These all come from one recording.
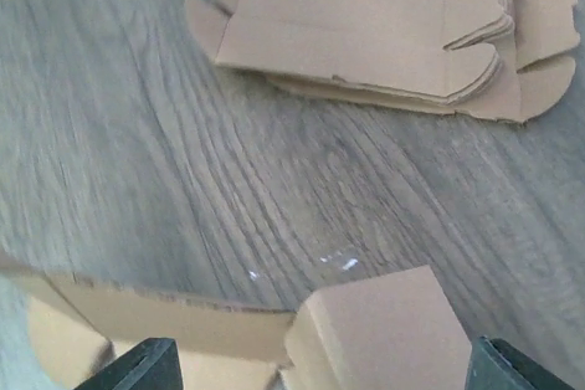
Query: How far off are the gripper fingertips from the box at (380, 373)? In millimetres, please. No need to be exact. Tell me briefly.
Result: About 78 millimeters.
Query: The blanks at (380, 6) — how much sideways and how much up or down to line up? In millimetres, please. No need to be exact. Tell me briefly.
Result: Roughly 48 millimeters to the right and 41 millimeters up.
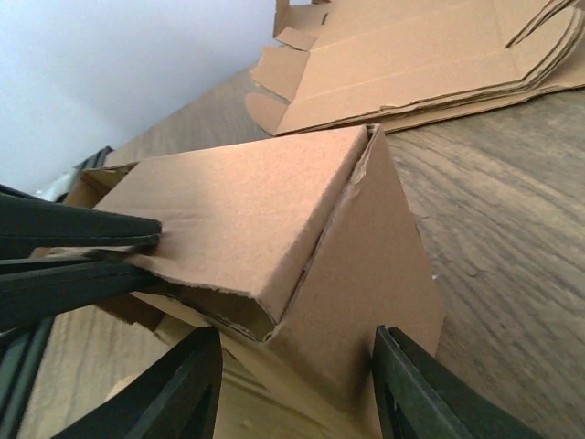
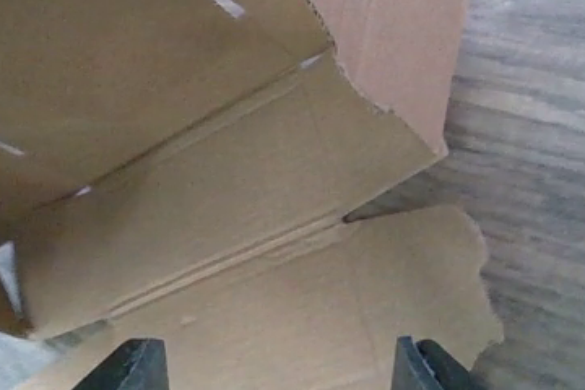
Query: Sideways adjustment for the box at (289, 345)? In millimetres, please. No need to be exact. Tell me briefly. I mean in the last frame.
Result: Roughly 4 millimeters to the right for the box at (289, 345).
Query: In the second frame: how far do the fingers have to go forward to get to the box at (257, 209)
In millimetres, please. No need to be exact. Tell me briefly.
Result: Around 5 millimeters forward.
